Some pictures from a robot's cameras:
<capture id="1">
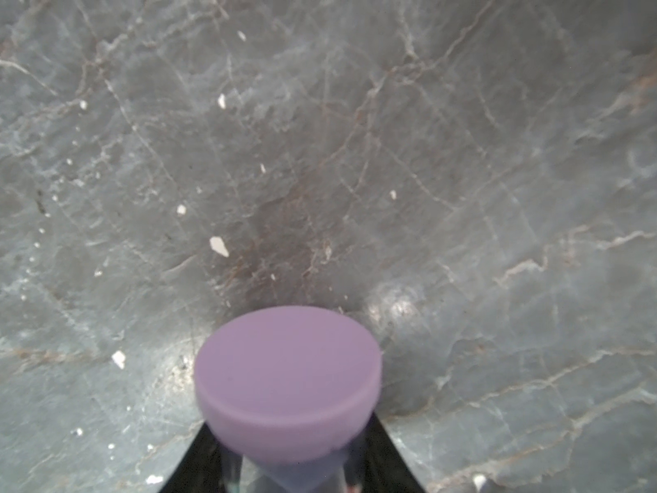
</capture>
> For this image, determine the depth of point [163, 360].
3.4 in
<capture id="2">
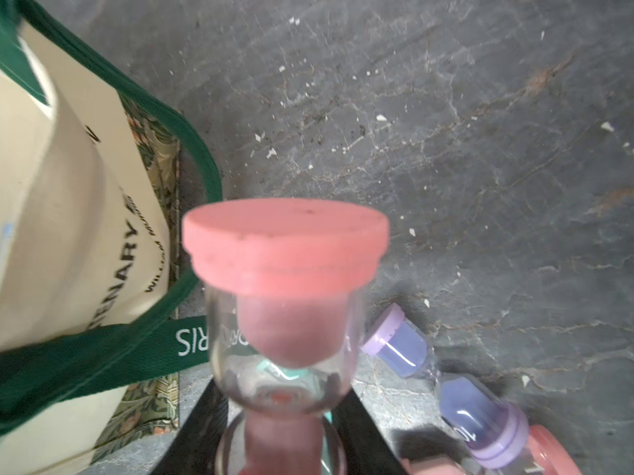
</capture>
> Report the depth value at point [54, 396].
4.1 in
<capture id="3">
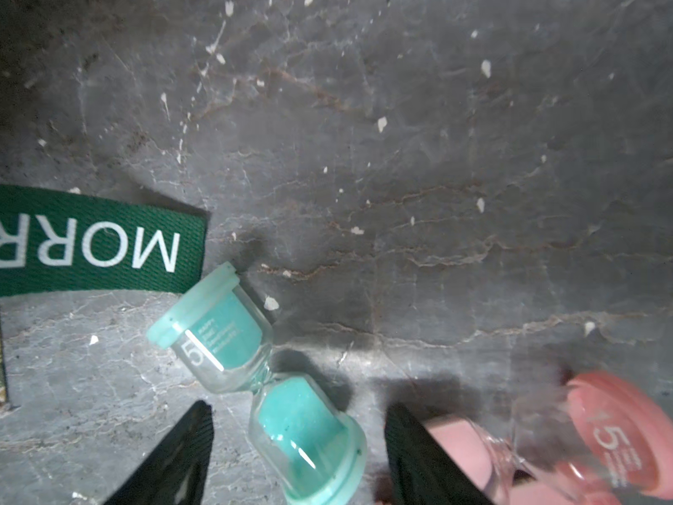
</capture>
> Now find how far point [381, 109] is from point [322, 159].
1.4 in
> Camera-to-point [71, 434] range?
5.6 in
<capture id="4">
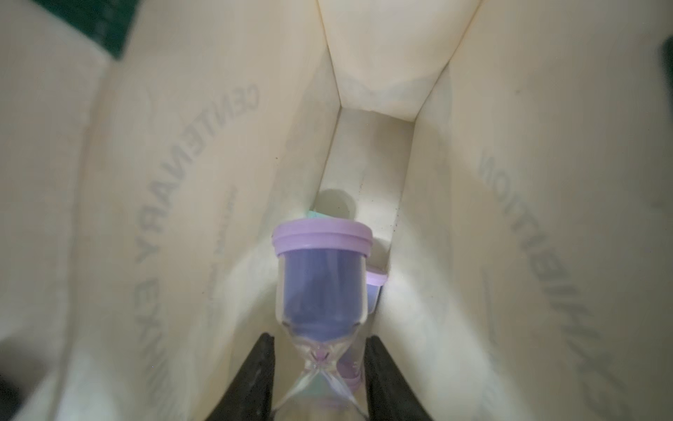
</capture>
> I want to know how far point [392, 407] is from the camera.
2.6 in
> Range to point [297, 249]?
3.6 in
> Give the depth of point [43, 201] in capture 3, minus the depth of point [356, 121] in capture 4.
-6.0 in
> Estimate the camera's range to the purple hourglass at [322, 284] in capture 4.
3.5 in
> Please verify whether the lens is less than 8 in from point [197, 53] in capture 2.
No
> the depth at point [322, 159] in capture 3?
5.3 in
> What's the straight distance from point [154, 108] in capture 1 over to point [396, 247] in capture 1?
3.1 in
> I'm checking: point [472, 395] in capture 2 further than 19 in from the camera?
No
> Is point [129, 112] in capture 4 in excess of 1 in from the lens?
Yes
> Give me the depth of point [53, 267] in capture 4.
2.2 in
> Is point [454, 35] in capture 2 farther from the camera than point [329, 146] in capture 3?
Yes
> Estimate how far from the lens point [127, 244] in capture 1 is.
3.1 in
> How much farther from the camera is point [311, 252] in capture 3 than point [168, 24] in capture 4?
3.0 in
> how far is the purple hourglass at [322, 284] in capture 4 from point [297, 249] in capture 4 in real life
0.6 in
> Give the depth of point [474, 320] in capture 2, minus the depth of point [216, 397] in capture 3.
3.3 in
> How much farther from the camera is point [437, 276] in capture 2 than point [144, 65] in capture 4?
6.9 in
